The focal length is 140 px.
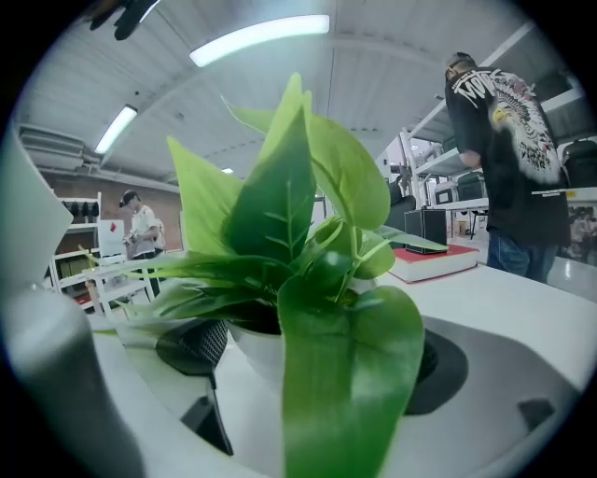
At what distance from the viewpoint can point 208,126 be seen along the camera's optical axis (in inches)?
76.51

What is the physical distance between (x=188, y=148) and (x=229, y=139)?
1.029 metres

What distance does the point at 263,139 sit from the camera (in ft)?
9.084

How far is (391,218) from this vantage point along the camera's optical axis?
84.5cm

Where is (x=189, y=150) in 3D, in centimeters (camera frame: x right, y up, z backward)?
(-259.9, 214.0, -246.3)

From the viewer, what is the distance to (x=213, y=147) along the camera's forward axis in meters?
2.625

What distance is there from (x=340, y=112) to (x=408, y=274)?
3129 mm

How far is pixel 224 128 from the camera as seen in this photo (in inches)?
83.65

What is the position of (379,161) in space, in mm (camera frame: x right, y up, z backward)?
(3000, 3065, -4583)

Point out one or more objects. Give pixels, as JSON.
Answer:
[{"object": "big leaf", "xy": [351, 373]}, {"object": "black shirt", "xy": [508, 158]}, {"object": "white pot", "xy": [257, 351]}]

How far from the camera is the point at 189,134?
1.979 metres

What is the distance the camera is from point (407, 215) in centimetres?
37.9

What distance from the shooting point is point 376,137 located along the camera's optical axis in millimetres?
2647
